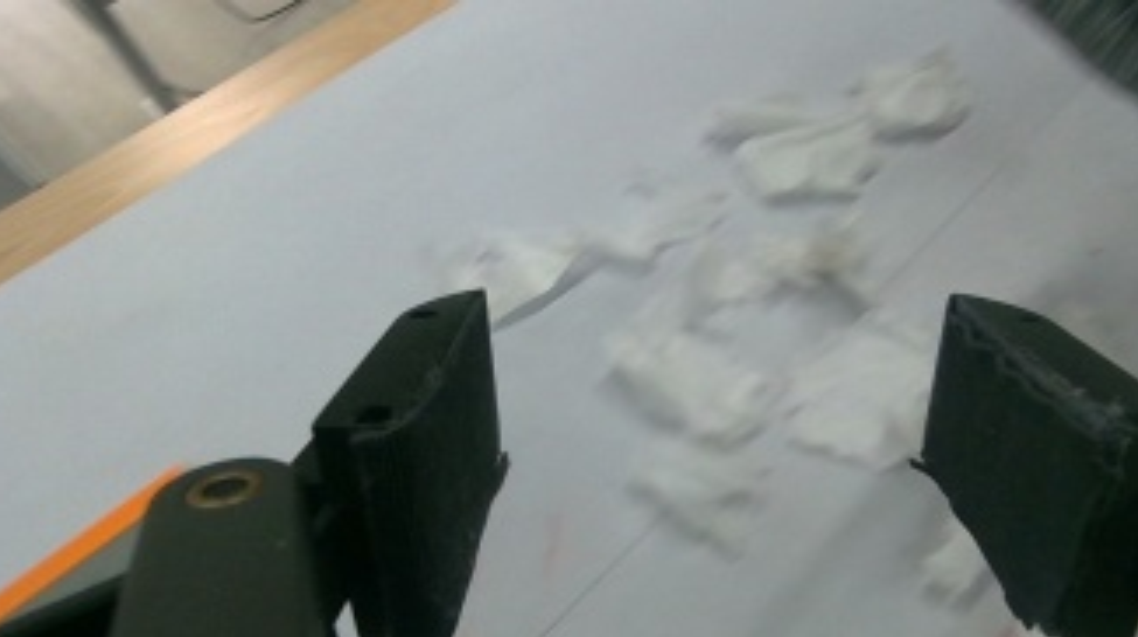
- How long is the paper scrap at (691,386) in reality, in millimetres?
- 62 millimetres, roughly.
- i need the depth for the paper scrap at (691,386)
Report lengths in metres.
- The depth is 0.243 metres.
